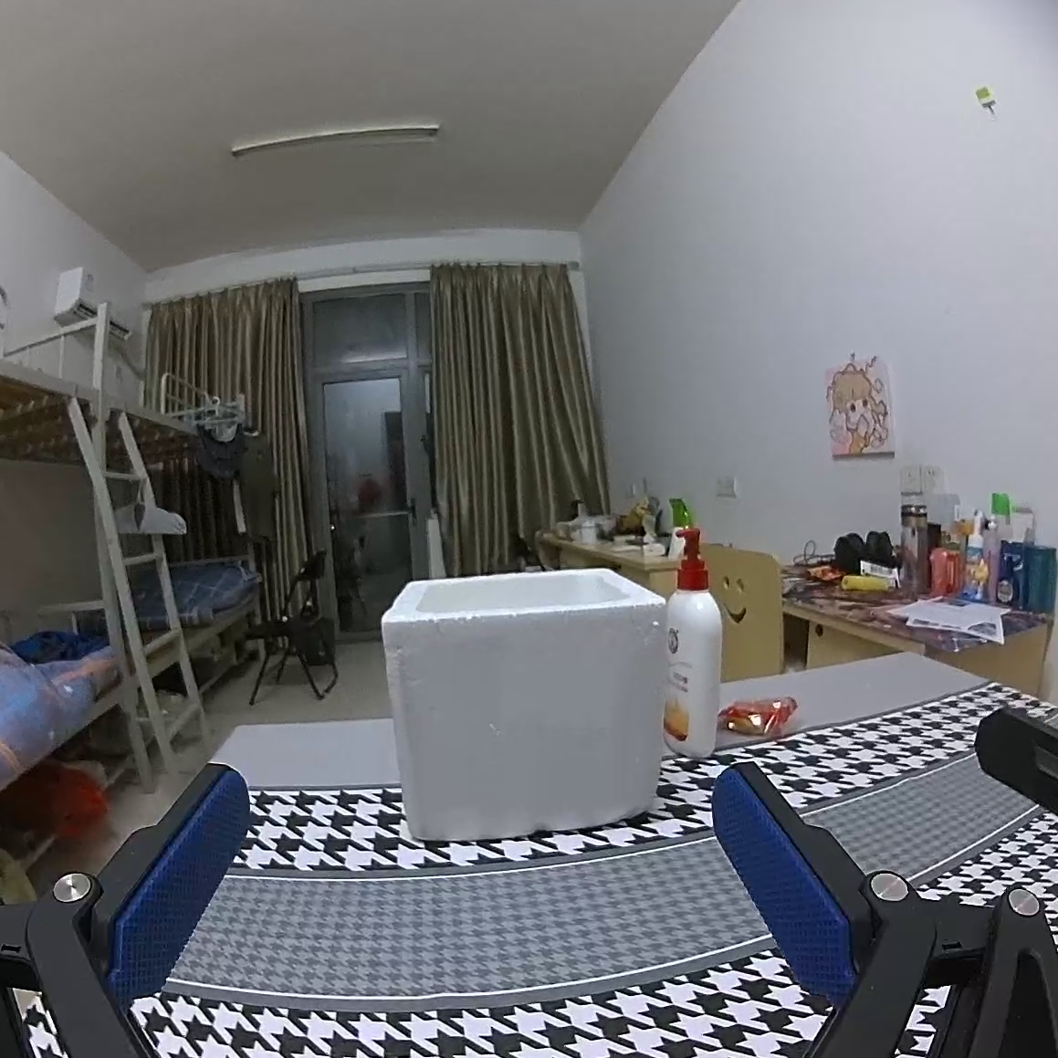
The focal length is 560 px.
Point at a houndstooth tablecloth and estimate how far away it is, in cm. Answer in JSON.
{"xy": [476, 1045], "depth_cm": 19.0}
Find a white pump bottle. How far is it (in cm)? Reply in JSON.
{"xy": [692, 671], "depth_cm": 44.3}
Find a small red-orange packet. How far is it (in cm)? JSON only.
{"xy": [756, 714], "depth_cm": 48.4}
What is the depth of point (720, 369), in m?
2.185
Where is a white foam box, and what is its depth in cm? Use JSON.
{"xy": [526, 698], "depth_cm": 34.2}
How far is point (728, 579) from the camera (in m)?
1.317
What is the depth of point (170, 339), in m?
3.430
